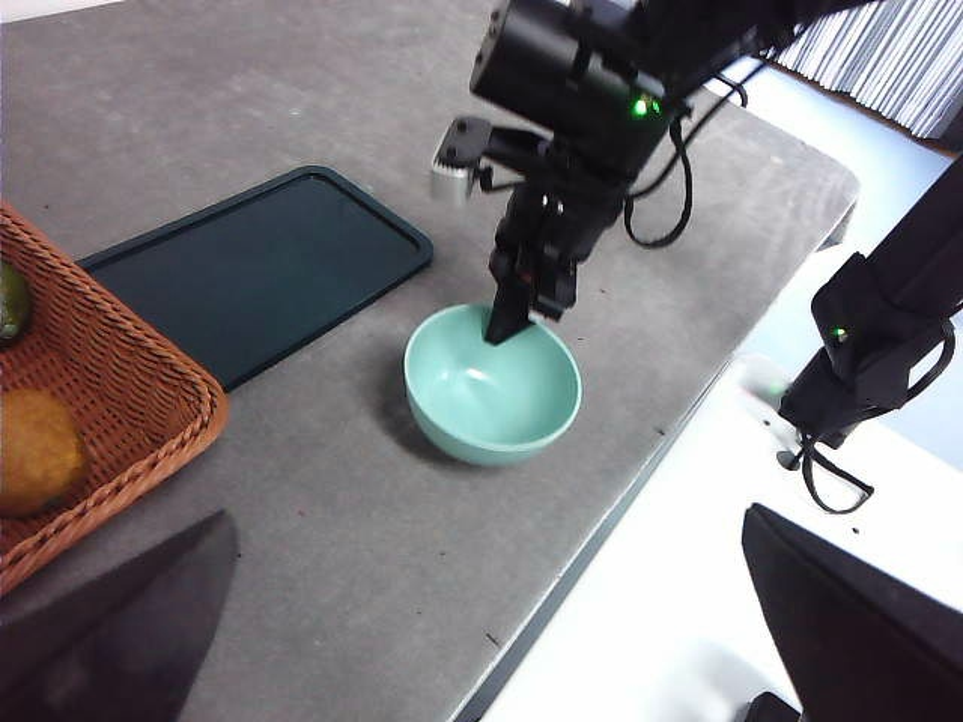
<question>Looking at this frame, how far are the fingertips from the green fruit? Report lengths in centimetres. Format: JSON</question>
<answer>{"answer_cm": 42.9}</answer>
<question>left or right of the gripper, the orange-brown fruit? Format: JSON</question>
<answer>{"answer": "left"}</answer>
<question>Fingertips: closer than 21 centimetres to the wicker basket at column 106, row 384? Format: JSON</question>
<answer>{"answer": false}</answer>
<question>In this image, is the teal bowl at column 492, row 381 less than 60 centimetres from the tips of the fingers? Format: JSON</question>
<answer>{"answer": true}</answer>
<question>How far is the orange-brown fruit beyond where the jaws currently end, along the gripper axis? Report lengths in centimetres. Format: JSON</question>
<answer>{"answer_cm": 21.8}</answer>
